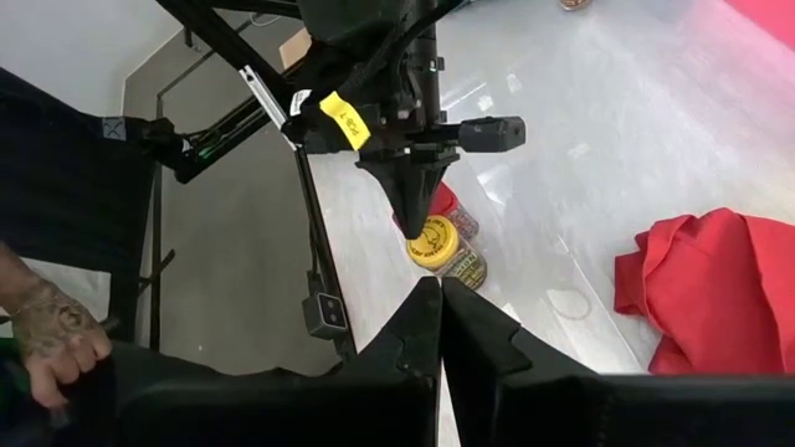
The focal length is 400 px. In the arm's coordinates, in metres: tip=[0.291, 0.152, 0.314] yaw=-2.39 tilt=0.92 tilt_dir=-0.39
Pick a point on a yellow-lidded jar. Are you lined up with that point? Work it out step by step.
Yellow-lidded jar: pixel (442, 253)
Spot straight below the gripper: (590, 381)
Gap right in the image ≈ -0.091 m
Gap up in the image ≈ 0.103 m
Image right, in the arm's axes = (cos(yaw), sin(yaw)) = (cos(-2.39), sin(-2.39)) = (-0.731, -0.683)
Image up, in the arm's axes = (-sin(yaw), cos(yaw)) = (0.683, -0.731)
Move = gap right × image right + gap up × image up = -0.091 × (-0.731, -0.683) + 0.103 × (0.683, -0.731) = (0.137, -0.013) m
New position = tip + move = (0.291, 0.152) + (0.137, -0.013) = (0.428, 0.139) m
Length of the move = √(0.137² + (-0.013)²) = 0.138 m
Lined up (within 0.02 m)? 0.138 ≥ 0.02, so no
